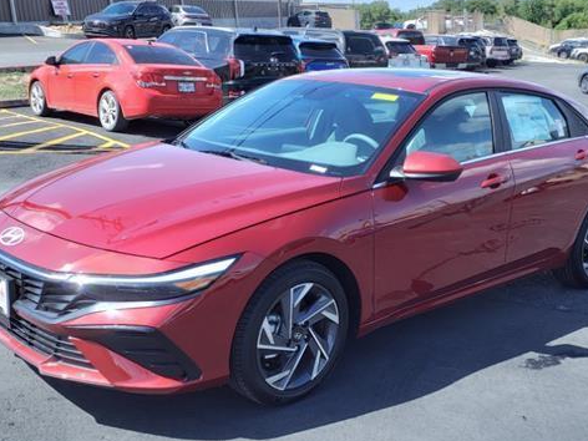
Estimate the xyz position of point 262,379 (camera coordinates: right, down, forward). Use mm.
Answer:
(-149, 746, 3337)

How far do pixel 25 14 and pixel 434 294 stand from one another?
133ft

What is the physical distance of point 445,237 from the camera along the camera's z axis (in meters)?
4.02

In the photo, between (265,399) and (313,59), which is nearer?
(265,399)

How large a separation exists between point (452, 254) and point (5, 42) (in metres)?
31.1

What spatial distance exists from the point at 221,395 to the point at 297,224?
1.01 m

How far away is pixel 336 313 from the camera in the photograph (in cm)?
360

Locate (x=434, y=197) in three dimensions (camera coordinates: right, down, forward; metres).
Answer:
(0.78, -0.13, 3.93)

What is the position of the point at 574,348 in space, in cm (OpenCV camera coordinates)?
(171, 78, 426)

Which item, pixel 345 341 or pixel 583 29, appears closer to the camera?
pixel 345 341

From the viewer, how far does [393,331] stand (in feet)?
14.7

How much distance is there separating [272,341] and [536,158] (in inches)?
91.6

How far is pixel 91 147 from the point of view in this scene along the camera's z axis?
1051cm

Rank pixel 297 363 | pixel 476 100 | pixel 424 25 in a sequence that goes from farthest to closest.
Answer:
pixel 424 25
pixel 476 100
pixel 297 363

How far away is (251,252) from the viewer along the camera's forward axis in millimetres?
3150

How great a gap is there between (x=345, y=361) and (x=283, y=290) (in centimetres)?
94

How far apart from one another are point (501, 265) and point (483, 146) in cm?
77

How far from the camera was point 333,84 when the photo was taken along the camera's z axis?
4.53 m

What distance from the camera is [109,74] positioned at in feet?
36.8

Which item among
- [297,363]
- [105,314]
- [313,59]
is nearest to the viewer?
[105,314]

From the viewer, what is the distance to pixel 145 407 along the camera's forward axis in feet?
11.5

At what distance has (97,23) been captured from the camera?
29.3m
